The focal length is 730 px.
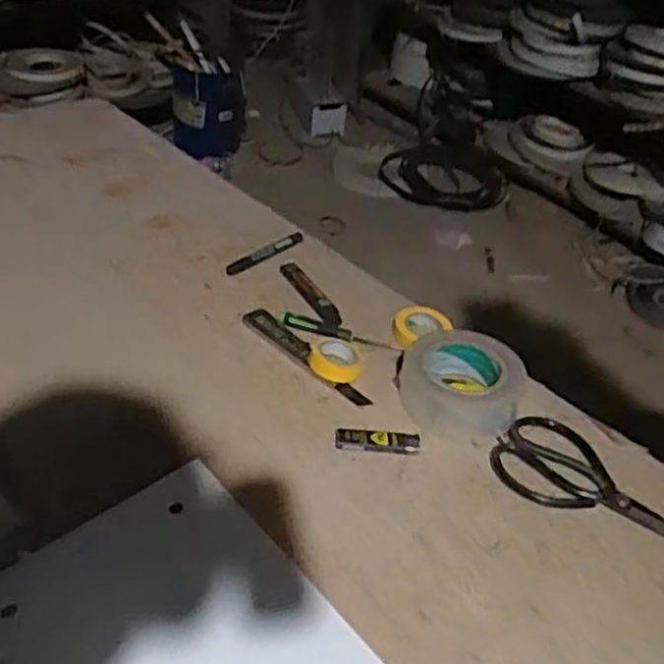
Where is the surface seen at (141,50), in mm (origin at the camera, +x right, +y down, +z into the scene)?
(-693, -1026, 2596)

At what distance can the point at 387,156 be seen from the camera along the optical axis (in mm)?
2786

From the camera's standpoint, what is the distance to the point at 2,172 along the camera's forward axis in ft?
3.408

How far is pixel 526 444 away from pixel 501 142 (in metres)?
2.249

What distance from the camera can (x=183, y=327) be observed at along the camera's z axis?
834 mm

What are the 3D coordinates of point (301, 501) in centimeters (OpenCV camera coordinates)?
(-2.8, 15.0, 65.7)

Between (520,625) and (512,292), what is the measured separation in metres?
1.933

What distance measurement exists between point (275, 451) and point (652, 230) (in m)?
2.165

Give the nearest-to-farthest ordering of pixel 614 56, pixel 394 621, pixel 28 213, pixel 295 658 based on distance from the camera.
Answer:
pixel 295 658
pixel 394 621
pixel 28 213
pixel 614 56

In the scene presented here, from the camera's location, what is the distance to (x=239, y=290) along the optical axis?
0.895 meters

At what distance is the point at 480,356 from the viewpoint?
78.4 centimetres

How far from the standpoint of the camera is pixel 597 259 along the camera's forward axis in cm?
250.9

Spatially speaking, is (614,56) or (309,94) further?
(309,94)

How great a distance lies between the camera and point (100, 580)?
56.4cm

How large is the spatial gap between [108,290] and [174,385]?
0.194 metres

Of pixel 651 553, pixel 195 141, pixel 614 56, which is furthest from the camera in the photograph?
pixel 195 141

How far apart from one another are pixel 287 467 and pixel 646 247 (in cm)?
213.2

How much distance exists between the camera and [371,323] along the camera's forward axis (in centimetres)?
89.8

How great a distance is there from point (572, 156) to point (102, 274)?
2202mm

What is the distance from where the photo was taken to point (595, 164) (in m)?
2.624

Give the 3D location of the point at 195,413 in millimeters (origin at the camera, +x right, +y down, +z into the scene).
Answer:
(-136, 81, 729)

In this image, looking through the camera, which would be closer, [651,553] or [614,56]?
[651,553]
